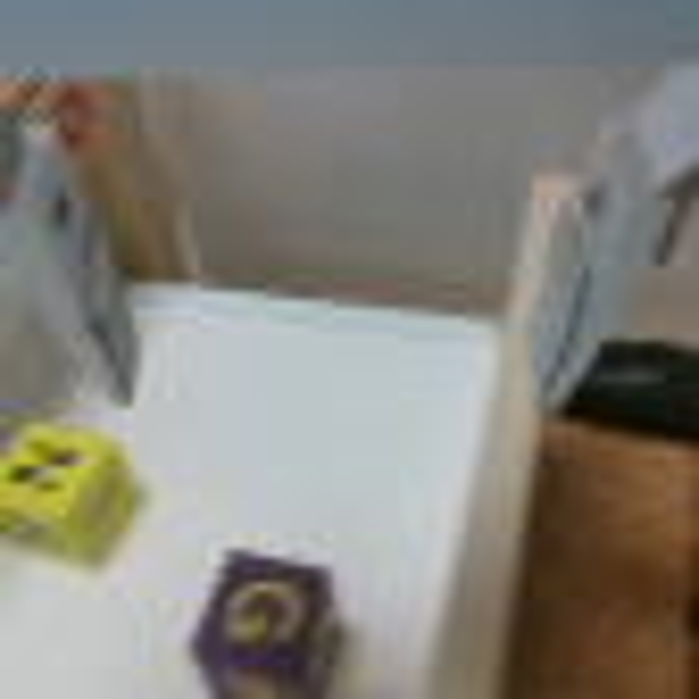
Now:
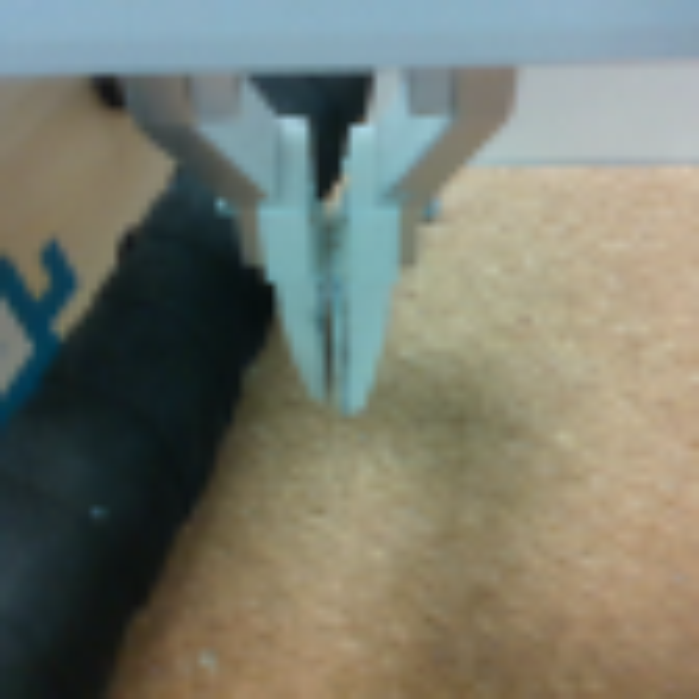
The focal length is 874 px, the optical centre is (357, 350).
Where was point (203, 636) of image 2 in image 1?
out of view
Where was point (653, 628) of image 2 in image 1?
out of view
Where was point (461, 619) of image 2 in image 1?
out of view
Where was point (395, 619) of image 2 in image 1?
out of view
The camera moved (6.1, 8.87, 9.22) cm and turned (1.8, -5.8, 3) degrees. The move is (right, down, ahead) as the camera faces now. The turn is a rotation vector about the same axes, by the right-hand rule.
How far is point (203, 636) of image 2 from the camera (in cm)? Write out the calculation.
Same point in image 1: out of view, so can't triangulate
Estimated depth ≈ 28.8 cm
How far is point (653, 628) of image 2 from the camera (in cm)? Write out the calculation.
Same point in image 1: out of view, so can't triangulate
Estimated depth ≈ 26.1 cm
